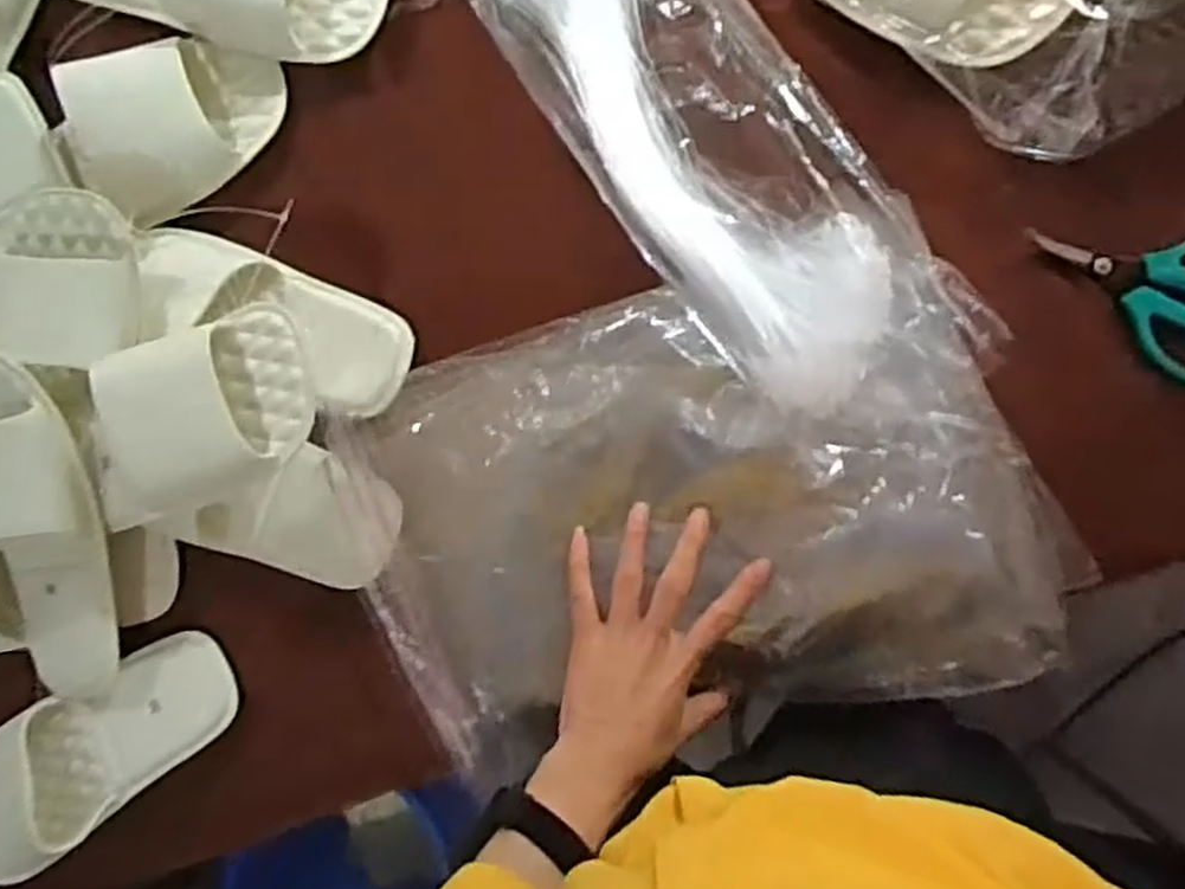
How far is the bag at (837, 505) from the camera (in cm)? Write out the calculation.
Edge pixels: (366, 597), (1031, 462)
Physical span: about 41.4 cm
Span in the image = sqrt((1031 - 366)^2 + (597 - 462)^2) = 679 px
Focal length: about 940 px
Distance from the camera = focal length * physical span / span in the image = 940 * 41.4 / 679 = 57.3 cm
